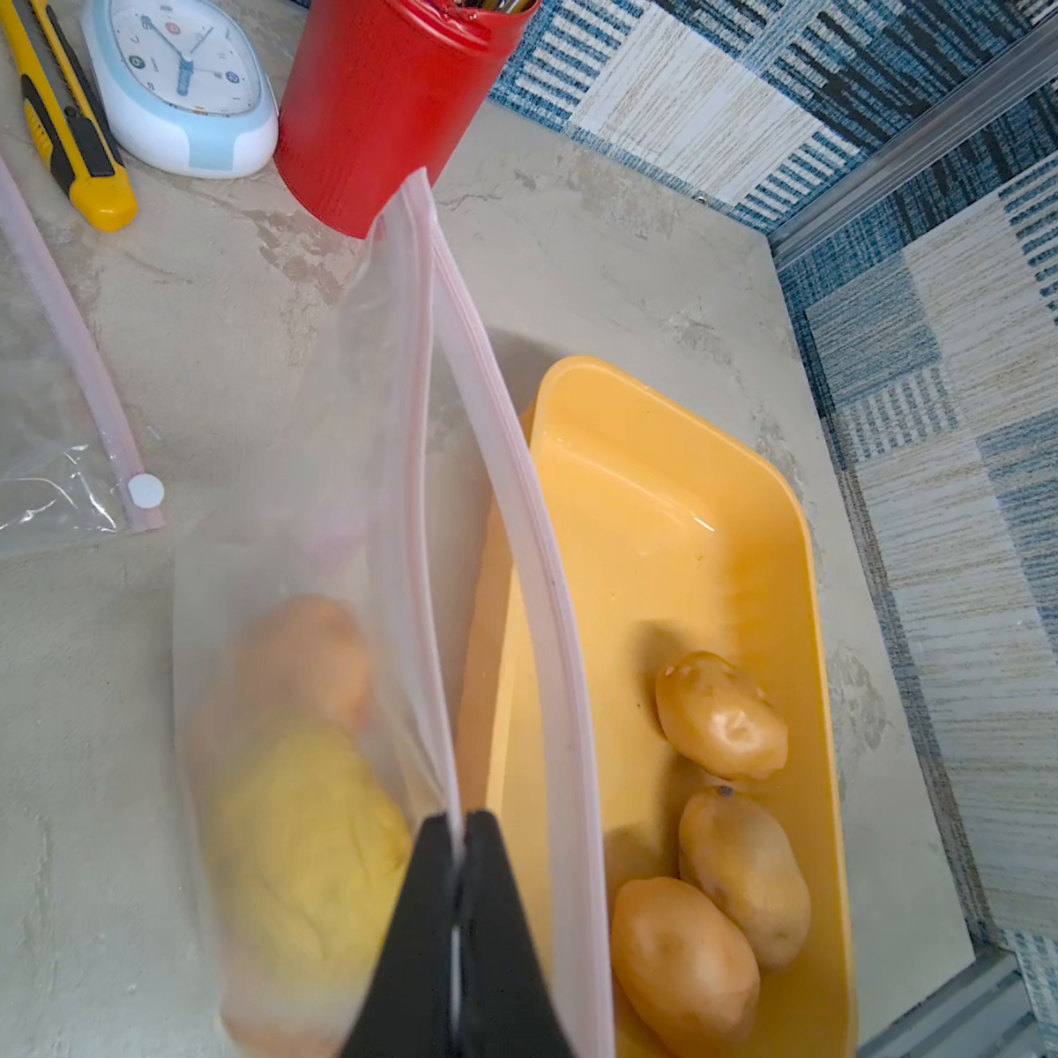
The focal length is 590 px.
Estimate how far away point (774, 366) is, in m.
0.65
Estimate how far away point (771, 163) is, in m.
0.66
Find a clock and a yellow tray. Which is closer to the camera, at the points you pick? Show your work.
Clock: pixel (183, 85), depth ≈ 33.2 cm
Yellow tray: pixel (683, 538), depth ≈ 46.8 cm
Compare the depths: 33.2 < 46.8
Closer to the camera: clock
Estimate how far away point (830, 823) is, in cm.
34.9
